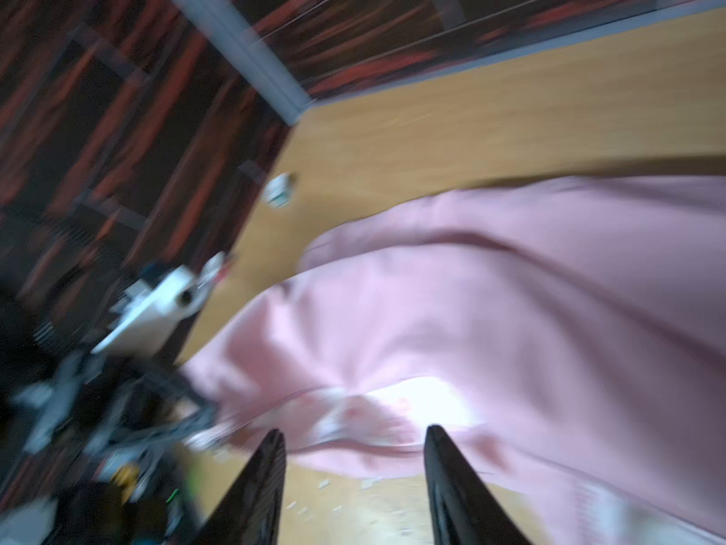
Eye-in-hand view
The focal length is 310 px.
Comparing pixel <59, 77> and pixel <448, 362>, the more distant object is pixel <59, 77>.
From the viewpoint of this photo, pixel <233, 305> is 23.3 inches away.
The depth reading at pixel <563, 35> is 15.6 inches.
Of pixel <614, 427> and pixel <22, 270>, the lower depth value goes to pixel <614, 427>.
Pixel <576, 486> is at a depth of 7.5 inches.
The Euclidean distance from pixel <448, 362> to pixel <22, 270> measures 28.0 inches.
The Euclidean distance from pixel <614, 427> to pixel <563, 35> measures 17.8 inches.
